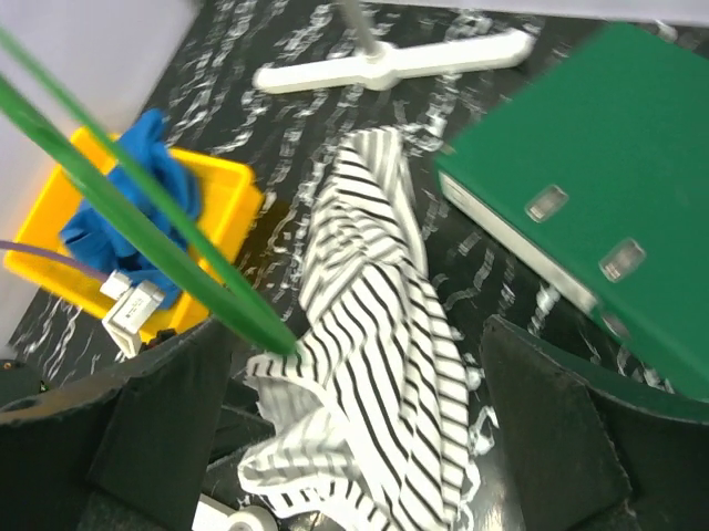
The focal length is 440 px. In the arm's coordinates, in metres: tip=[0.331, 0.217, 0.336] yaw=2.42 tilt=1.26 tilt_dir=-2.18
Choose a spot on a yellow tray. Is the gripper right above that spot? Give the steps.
Yellow tray: pixel (233, 199)
Going straight down, the gripper lands at: (466, 398)
Offset right in the image ≈ -0.251 m
Offset up in the image ≈ 0.239 m
Image right, in the arm's axes = (cos(yaw), sin(yaw)) = (cos(2.42), sin(2.42)) = (-0.751, 0.661)
Image up, in the arm's axes = (-sin(yaw), cos(yaw)) = (-0.661, -0.751)
Move = offset right × image right + offset up × image up = -0.251 × (-0.751, 0.661) + 0.239 × (-0.661, -0.751) = (0.031, -0.345) m
Goal = tip + move = (0.331, 0.217) + (0.031, -0.345) = (0.362, -0.128) m
Distance to move = √(0.031² + (-0.345)²) = 0.346 m
Lined up (within 0.02 m)? 0.346 ≥ 0.02, so no
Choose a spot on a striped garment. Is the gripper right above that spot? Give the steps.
Striped garment: pixel (366, 408)
Going straight down, the gripper lands at: (466, 398)
Offset right in the image ≈ -0.091 m
Offset up in the image ≈ -0.009 m
Image right, in the arm's axes = (cos(yaw), sin(yaw)) = (cos(2.42), sin(2.42)) = (-0.751, 0.661)
Image up, in the arm's axes = (-sin(yaw), cos(yaw)) = (-0.661, -0.751)
Move = offset right × image right + offset up × image up = -0.091 × (-0.751, 0.661) + (-0.009) × (-0.661, -0.751) = (0.074, -0.053) m
Goal = tip + move = (0.331, 0.217) + (0.074, -0.053) = (0.405, 0.164) m
Distance to move = √(0.074² + (-0.053)²) = 0.091 m
Lined up (within 0.02 m)? 0.091 ≥ 0.02, so no
